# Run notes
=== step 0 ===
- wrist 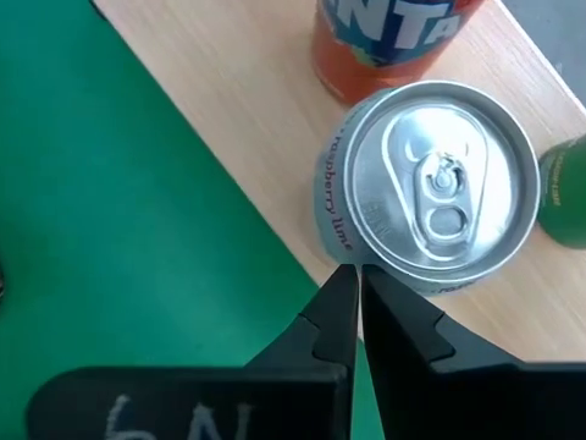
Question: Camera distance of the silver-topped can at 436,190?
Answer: approx. 11.2 cm

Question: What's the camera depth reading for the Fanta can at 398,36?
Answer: approx. 14.5 cm

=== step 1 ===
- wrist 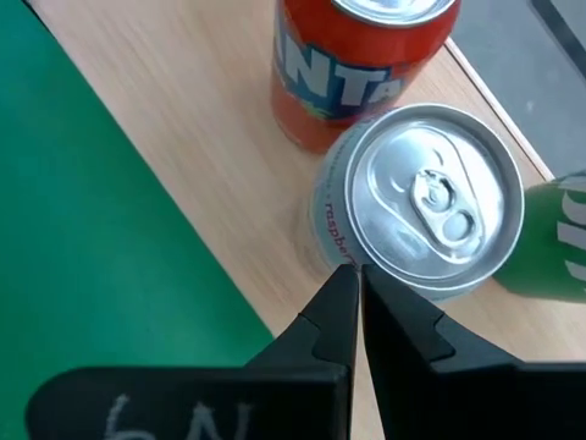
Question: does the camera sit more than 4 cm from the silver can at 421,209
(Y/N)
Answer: Y

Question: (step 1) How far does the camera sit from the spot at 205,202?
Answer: approx. 22.7 cm

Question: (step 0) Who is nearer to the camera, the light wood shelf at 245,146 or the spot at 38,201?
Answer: the light wood shelf at 245,146

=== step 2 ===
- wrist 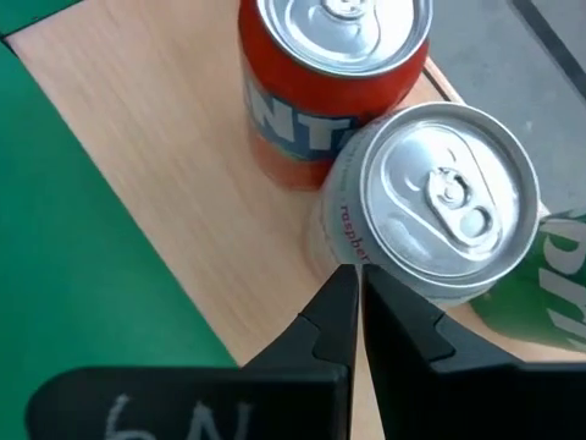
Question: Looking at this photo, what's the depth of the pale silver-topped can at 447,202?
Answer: approx. 11.0 cm

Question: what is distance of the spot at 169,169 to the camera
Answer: approx. 22.9 cm

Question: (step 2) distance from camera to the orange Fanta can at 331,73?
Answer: approx. 11.3 cm

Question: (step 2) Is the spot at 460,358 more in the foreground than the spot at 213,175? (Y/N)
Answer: Y

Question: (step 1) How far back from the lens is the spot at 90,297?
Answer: approx. 26.0 cm

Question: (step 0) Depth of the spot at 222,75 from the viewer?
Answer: approx. 22.8 cm

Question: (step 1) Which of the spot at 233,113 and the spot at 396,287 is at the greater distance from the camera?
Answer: the spot at 233,113

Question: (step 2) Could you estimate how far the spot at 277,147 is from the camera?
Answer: approx. 17.0 cm

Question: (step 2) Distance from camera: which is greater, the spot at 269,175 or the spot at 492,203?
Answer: the spot at 269,175

